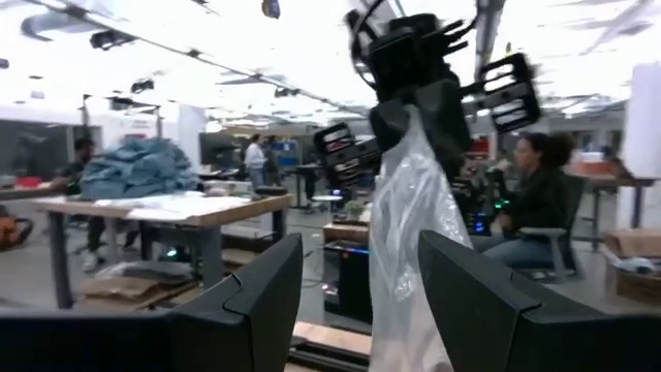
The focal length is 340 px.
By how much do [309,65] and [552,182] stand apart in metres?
3.96

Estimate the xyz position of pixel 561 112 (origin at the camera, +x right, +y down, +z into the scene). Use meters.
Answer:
(3.318, -1.114, 4.805)

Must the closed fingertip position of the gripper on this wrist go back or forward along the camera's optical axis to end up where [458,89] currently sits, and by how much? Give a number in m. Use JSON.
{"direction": "forward", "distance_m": 0.148}

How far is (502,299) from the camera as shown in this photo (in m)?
0.06

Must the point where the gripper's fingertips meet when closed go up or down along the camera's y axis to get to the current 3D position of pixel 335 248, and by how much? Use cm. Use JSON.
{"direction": "down", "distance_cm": 46.3}

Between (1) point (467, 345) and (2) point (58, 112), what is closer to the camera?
(1) point (467, 345)

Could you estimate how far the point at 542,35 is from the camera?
14.677 ft

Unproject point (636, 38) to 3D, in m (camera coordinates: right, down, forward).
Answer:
(3.894, -1.922, 4.246)

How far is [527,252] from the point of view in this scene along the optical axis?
2.30 m

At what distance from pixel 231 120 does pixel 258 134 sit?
51.0 cm

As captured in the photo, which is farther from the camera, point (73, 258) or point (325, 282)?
point (73, 258)

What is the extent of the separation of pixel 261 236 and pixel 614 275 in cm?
336.0

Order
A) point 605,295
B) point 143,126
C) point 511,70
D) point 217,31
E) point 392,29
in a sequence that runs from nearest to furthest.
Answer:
point 511,70 → point 392,29 → point 605,295 → point 217,31 → point 143,126

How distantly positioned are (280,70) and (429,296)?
564.1 centimetres

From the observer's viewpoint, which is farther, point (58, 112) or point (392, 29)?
point (58, 112)

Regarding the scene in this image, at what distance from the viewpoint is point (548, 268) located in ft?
7.61

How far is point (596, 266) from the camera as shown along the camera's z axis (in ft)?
12.10

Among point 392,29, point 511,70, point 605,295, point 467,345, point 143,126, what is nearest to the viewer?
point 467,345

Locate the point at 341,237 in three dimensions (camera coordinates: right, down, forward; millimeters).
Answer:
(60, 335, 2330)

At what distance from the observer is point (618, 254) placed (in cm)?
330.3

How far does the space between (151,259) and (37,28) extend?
3.25m

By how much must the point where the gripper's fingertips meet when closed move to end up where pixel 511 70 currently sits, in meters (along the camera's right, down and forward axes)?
(0.134, -0.114, 0.158)

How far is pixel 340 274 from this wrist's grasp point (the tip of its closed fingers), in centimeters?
265.2

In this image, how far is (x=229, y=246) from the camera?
2184 mm

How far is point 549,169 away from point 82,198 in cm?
297.5

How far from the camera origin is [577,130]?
4.70 metres

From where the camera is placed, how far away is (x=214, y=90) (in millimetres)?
5290
